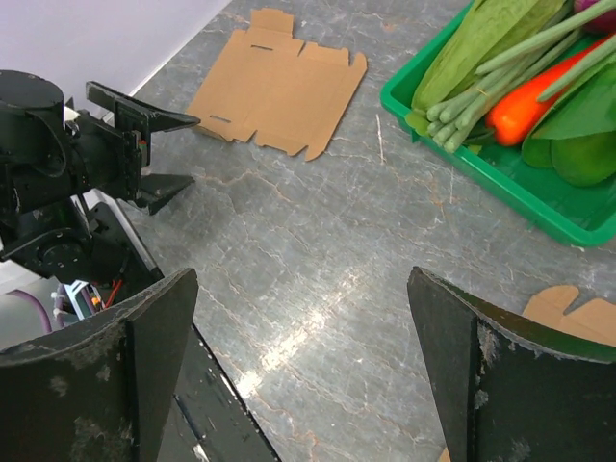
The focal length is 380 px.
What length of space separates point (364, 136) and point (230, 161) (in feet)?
0.592

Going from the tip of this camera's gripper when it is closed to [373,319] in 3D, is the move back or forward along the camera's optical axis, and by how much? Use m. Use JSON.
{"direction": "forward", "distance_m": 0.236}

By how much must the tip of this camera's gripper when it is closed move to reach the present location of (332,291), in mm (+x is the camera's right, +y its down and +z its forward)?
(31, 46, 258)

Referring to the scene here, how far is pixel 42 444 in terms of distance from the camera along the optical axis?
6.5cm

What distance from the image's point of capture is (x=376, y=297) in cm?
39.1

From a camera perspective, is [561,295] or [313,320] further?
[313,320]

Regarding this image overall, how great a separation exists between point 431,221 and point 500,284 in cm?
9.0

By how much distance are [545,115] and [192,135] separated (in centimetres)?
43.5

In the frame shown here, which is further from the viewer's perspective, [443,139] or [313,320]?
[313,320]

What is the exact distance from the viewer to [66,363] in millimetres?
70

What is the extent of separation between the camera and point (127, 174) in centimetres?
41.0

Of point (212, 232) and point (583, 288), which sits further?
point (212, 232)

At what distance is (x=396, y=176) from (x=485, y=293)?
155 millimetres

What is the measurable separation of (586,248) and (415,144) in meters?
0.197

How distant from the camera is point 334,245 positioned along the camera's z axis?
1.389ft

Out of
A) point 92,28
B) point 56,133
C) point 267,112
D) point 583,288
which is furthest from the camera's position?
point 92,28

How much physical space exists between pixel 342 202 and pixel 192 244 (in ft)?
0.653

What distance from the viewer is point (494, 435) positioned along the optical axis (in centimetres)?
8.5

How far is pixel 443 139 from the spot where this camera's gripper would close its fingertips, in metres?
0.242

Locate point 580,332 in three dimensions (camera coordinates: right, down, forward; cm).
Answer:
(23.6, 8.7, 32.0)

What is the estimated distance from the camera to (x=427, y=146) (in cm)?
41.5

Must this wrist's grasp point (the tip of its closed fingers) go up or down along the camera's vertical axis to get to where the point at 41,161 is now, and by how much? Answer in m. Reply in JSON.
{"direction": "up", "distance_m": 0.080}

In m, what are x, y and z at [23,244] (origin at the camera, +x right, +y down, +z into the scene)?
(-0.276, 0.013, 0.363)

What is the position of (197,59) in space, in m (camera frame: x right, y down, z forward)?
(-0.171, -0.271, 0.589)

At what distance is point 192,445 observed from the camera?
1.307ft

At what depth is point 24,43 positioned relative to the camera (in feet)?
1.755

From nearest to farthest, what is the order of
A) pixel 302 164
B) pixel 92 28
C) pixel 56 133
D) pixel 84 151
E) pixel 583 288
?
1. pixel 56 133
2. pixel 583 288
3. pixel 84 151
4. pixel 302 164
5. pixel 92 28
